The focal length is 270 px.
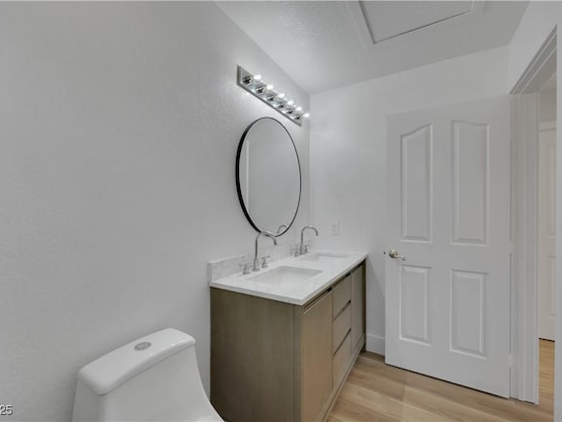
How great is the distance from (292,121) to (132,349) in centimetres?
202

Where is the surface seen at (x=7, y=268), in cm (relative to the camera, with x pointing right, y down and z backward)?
(-82, 17, -78)

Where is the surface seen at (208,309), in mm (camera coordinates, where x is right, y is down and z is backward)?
(-413, 563, -1521)

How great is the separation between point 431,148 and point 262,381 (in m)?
1.89

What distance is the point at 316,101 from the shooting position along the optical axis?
268cm

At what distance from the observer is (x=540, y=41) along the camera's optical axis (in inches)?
53.5

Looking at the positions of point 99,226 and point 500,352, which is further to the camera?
point 500,352

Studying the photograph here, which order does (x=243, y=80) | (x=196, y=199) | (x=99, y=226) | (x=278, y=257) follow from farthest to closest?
(x=278, y=257) > (x=243, y=80) > (x=196, y=199) > (x=99, y=226)

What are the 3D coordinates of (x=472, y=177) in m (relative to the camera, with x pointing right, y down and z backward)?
(1.31, -0.23, -1.89)

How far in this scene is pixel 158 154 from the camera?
48.8 inches

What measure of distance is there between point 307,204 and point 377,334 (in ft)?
4.30

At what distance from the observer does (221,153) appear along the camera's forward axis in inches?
63.0

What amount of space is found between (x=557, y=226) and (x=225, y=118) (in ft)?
5.36

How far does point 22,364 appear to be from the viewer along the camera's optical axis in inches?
31.9

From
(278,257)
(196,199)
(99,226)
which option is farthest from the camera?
(278,257)

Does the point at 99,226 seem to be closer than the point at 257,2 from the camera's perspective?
Yes

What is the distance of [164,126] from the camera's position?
127 centimetres

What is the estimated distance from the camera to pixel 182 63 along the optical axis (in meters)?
1.36

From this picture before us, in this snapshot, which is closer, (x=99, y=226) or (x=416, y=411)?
(x=99, y=226)

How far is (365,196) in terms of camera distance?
2.41m

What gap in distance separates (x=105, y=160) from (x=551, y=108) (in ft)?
11.9

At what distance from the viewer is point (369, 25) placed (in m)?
1.72

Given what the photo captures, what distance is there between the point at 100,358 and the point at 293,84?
2352mm
